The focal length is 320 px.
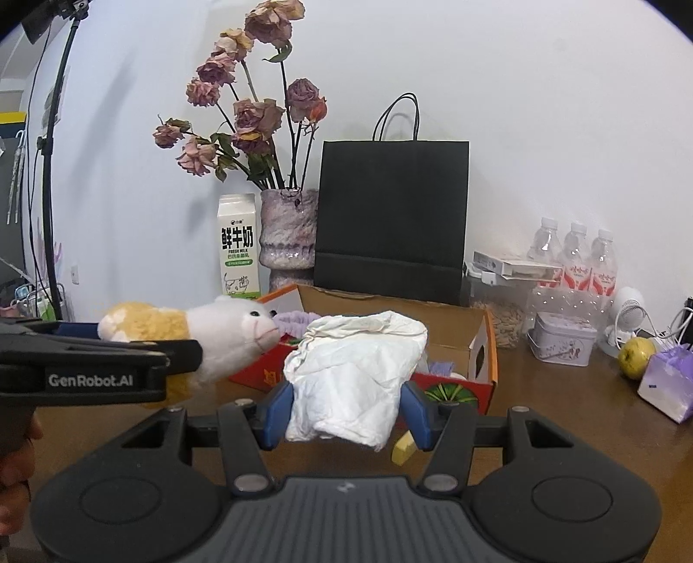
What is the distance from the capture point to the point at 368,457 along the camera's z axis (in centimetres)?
26.7

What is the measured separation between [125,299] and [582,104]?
1444 mm

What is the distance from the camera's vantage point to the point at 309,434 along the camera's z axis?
0.402ft

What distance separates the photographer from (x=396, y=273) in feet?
1.694

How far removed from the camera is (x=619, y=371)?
0.393 m

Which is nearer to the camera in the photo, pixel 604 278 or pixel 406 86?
pixel 604 278

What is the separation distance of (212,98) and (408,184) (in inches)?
16.01

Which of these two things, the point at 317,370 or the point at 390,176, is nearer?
the point at 317,370

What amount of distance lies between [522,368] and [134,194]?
1.138 m

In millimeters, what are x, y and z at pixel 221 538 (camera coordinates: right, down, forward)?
(-20, 36, 39)

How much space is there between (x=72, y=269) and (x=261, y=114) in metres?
1.380

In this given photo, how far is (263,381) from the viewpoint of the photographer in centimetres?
35.3

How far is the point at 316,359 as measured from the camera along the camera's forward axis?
0.501 feet

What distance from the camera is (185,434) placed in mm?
76

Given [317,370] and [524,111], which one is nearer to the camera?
[317,370]

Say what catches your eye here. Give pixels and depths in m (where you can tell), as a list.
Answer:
- white wad (353, 374): 0.136 m
- box (483, 351)

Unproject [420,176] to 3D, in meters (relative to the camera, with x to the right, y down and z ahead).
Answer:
(0.112, -0.210, 0.460)

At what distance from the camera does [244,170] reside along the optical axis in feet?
1.752
